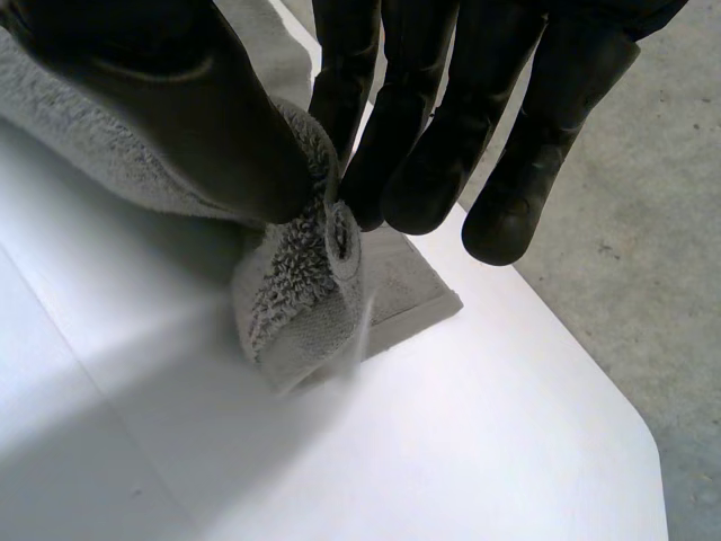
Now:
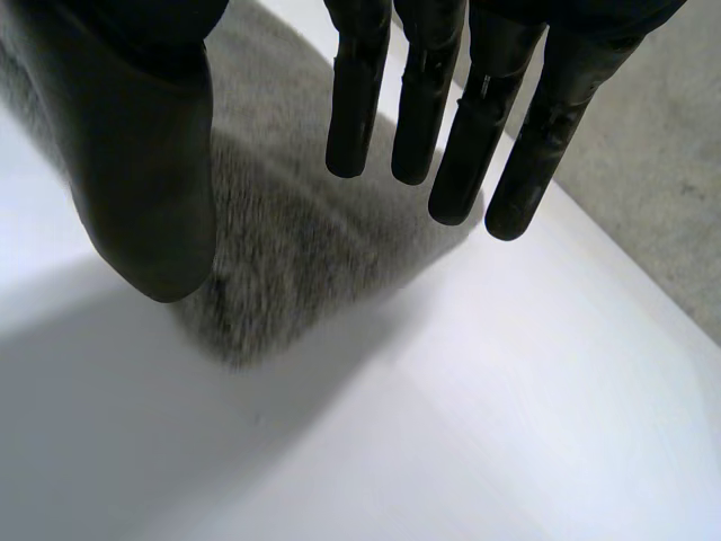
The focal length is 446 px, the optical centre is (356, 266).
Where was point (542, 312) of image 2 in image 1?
[391, 389]
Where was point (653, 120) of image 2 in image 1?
[573, 178]
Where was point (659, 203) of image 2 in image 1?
[578, 259]
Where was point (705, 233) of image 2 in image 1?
[620, 293]
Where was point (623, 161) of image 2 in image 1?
[545, 216]
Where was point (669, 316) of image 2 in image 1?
[577, 375]
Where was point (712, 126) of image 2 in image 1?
[626, 189]
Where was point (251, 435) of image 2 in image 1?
out of view
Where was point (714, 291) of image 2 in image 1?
[628, 350]
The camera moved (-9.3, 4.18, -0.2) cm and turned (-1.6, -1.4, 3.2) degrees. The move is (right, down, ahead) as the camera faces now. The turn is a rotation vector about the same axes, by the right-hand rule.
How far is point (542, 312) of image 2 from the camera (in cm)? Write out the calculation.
Same point in image 1: (391, 389)
Lens distortion: small
Without the rotation = (391, 389) rotated by (1.6, 1.4, -3.2) degrees = (408, 374)
Shift in x = 408 - 542 = -134 px
Pixels from centre = 408 - 356 = 52 px
Depth = (focal length · move right - pixels from centre · move ahead) / shift = (446 · (-9.3) - 52 · (-0.2)) / (-134) = (-4147.8 - (-10.4)) / (-134) = -4137.4 / (-134) = 30.9 cm
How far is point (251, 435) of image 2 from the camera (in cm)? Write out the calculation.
Same point in image 1: out of view, so can't triangulate
Depth ≈ 13.4 cm
